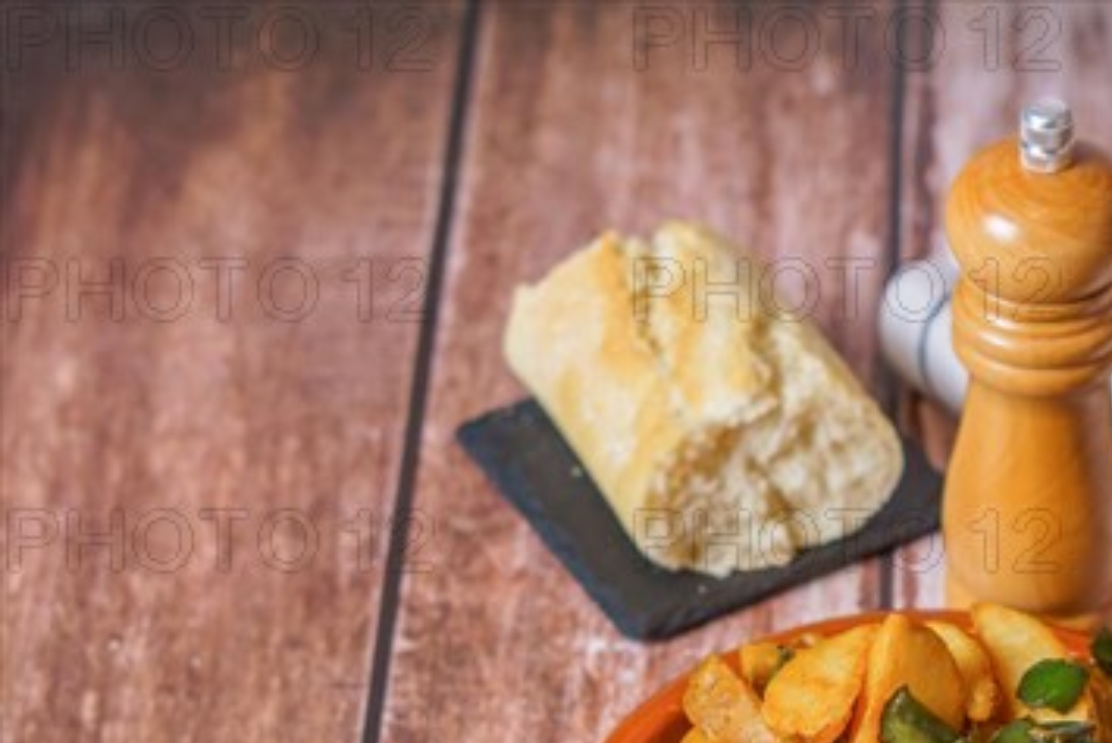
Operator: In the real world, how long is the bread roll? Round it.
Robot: 0.11m end to end.
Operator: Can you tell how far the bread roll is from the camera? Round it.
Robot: 0.99m or so.
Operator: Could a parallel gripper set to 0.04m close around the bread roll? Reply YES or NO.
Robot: NO
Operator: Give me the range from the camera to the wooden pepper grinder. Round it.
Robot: About 0.90m.
